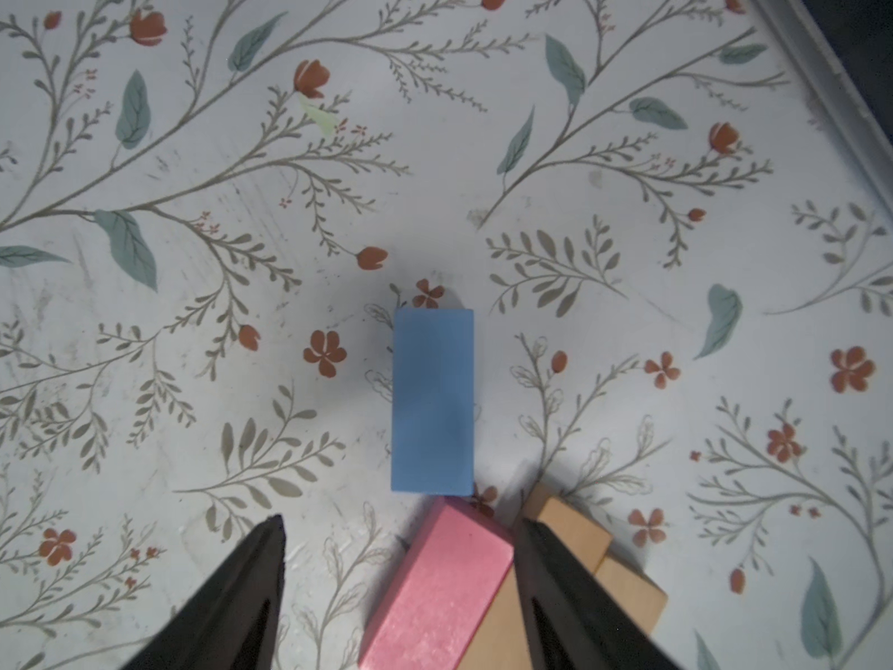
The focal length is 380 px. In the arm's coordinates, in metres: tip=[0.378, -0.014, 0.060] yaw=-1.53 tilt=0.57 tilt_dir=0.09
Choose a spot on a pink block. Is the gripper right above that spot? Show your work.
Pink block: at (456, 564)
Spot straight below the gripper: (411, 495)
Offset right in the image ≈ 0.016 m
Offset up in the image ≈ -0.022 m
Image right, in the arm's axes = (cos(yaw), sin(yaw)) = (cos(-1.53), sin(-1.53)) = (0.041, -0.999)
Image up, in the arm's axes = (-sin(yaw), cos(yaw)) = (0.999, 0.041)
Move = offset right × image right + offset up × image up = 0.016 × (0.041, -0.999) + (-0.022) × (0.999, 0.041) = (-0.021, -0.017) m
Goal = tip + move = (0.378, -0.014) + (-0.021, -0.017) = (0.357, -0.031) m
Length of the move = √((-0.021)² + (-0.017)²) = 0.027 m
Lined up (within 0.02 m)? 0.027 ≥ 0.02, so no
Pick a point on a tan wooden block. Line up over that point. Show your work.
Tan wooden block: at (634, 592)
Spot straight below the gripper: (411, 495)
Offset right in the image ≈ 0.076 m
Offset up in the image ≈ -0.028 m
Image right, in the arm's axes = (cos(yaw), sin(yaw)) = (cos(-1.53), sin(-1.53)) = (0.041, -0.999)
Image up, in the arm's axes = (-sin(yaw), cos(yaw)) = (0.999, 0.041)
Move = offset right × image right + offset up × image up = 0.076 × (0.041, -0.999) + (-0.028) × (0.999, 0.041) = (-0.025, -0.077) m
Goal = tip + move = (0.378, -0.014) + (-0.025, -0.077) = (0.353, -0.091) m
Length of the move = √((-0.025)² + (-0.077)²) = 0.081 m
Already lined up (within 0.02 m)? 0.081 ≥ 0.02, so no
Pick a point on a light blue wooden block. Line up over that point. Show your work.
Light blue wooden block: at (433, 333)
Spot straight below the gripper: (411, 495)
Offset right in the image ≈ 0.007 m
Offset up in the image ≈ 0.053 m
Image right, in the arm's axes = (cos(yaw), sin(yaw)) = (cos(-1.53), sin(-1.53)) = (0.041, -0.999)
Image up, in the arm's axes = (-sin(yaw), cos(yaw)) = (0.999, 0.041)
Move = offset right × image right + offset up × image up = 0.007 × (0.041, -0.999) + 0.053 × (0.999, 0.041) = (0.053, -0.005) m
Goal = tip + move = (0.378, -0.014) + (0.053, -0.005) = (0.431, -0.019) m
Length of the move = √(0.053² + (-0.005)²) = 0.053 m
Already lined up (within 0.02 m)? 0.053 ≥ 0.02, so no
